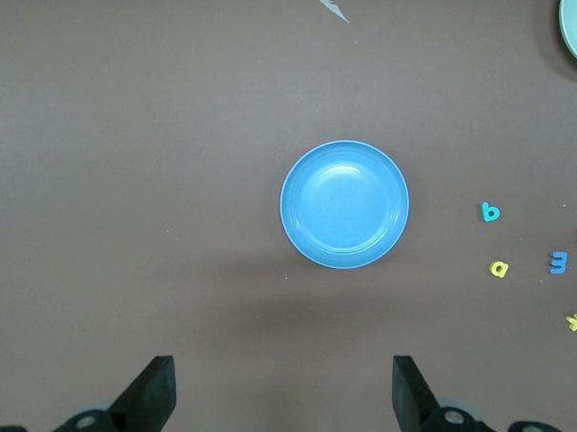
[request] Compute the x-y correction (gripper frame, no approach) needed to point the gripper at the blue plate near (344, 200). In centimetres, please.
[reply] Roughly 6.7 cm right and 6.3 cm up.
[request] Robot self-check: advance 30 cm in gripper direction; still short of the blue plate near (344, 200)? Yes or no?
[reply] Yes
